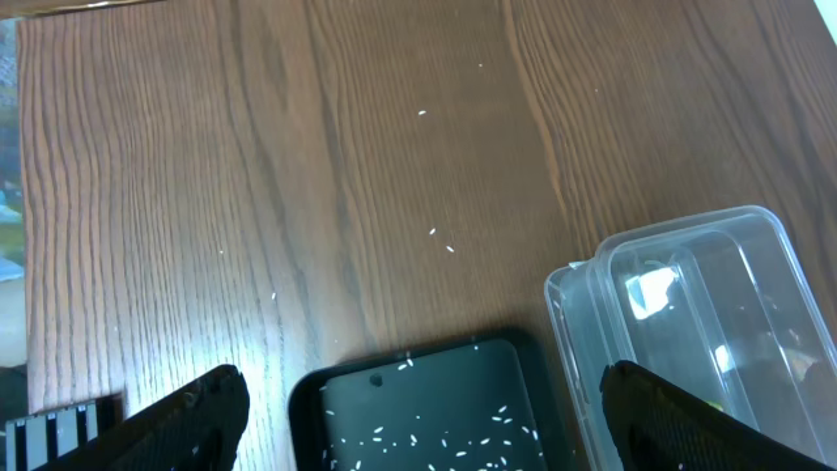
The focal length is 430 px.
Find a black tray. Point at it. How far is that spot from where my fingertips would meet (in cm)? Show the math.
Where the fingertips would meet: at (417, 387), depth ≈ 9.5 cm
Black tray: at (390, 411), depth ≈ 32.7 cm
Forward = object depth - fingertip depth = 32.7 - 9.5 = 23.2 cm
Right of the fingertips ≈ -2.3 cm
Down from the fingertips ≈ 10.1 cm
Straight-line distance = sqrt(forward^2 + right^2 + down^2) = sqrt(23.2^2 + (-2.3)^2 + 10.1^2) = 25.4 cm
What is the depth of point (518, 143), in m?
0.39
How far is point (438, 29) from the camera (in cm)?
40.7
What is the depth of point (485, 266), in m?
0.36
